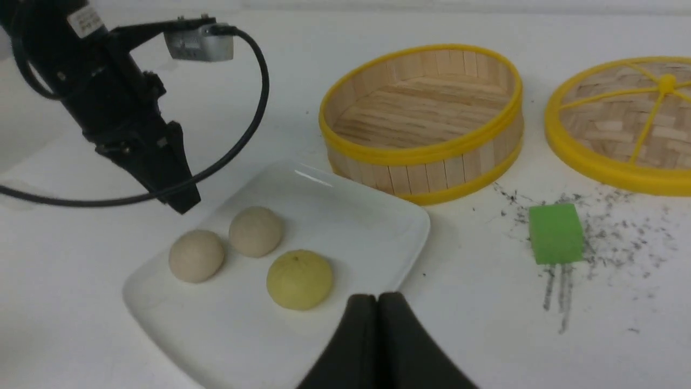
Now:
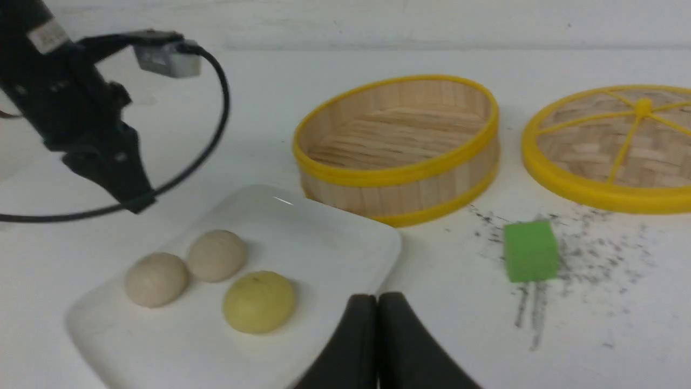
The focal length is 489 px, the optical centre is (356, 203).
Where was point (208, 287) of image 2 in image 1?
[248, 262]
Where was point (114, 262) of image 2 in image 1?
[153, 237]
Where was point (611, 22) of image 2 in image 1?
out of view
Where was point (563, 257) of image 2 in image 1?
[588, 239]
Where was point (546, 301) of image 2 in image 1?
[572, 284]
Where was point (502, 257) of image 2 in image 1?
[528, 238]
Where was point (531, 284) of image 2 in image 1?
[557, 266]
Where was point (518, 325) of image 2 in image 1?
[546, 308]
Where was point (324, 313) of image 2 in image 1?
[359, 290]
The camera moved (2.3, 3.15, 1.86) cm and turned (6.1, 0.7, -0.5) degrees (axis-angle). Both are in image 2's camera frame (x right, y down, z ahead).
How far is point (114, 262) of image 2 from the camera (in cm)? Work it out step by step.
Same point in image 1: (153, 237)
Lens distortion: small
With the camera's turn undone = (153, 237) rotated by (-6.1, -0.7, 0.5) degrees = (143, 288)
Shift in x = 143 - 114 = 29 px
Pixels from centre = 143 - 356 = -213 px
Depth = (focal length * move right - pixels from centre * move ahead) / shift = (489 * 2.3 - (-213) * 1.86) / 29 = (1124.7 - (-396.18)) / 29 = 1520.88 / 29 = 52.4 cm
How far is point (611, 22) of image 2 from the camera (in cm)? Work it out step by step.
Same point in image 1: out of view, so can't triangulate
Depth ≈ 69.4 cm
